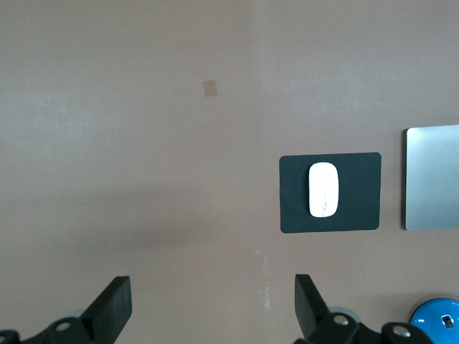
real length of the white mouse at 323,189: 112 millimetres
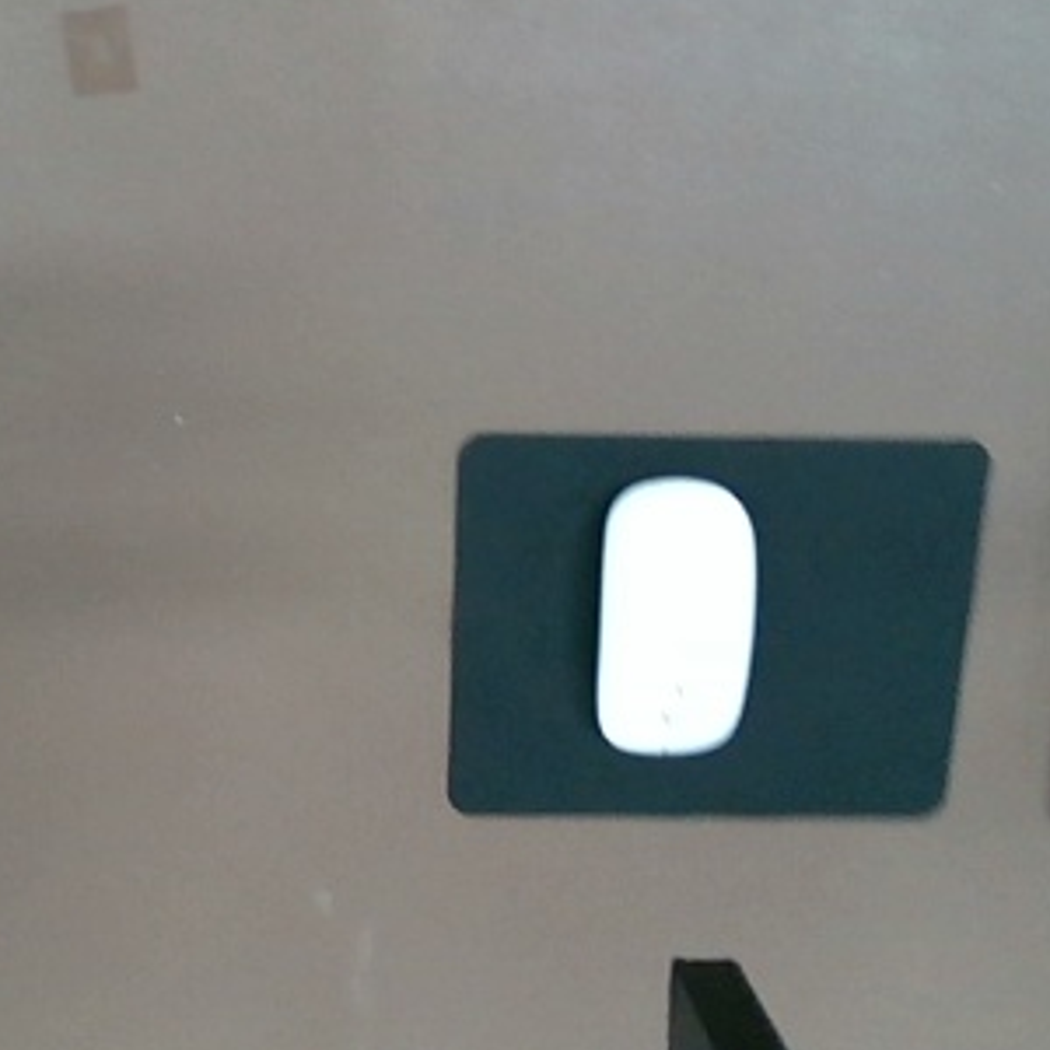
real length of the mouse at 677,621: 114 millimetres
